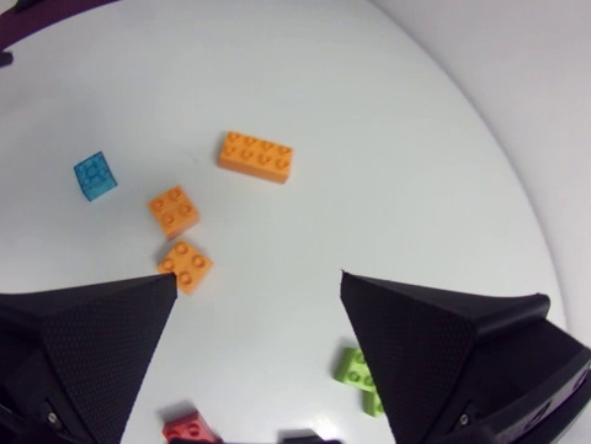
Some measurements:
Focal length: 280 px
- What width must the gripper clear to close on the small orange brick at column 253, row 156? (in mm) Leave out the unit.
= 34
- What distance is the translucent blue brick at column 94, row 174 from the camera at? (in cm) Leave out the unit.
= 21.1
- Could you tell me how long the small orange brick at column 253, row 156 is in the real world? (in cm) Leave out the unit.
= 6.2
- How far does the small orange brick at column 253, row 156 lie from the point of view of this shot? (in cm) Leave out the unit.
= 24.4
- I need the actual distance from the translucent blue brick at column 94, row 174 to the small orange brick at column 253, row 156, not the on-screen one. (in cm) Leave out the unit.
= 14.2
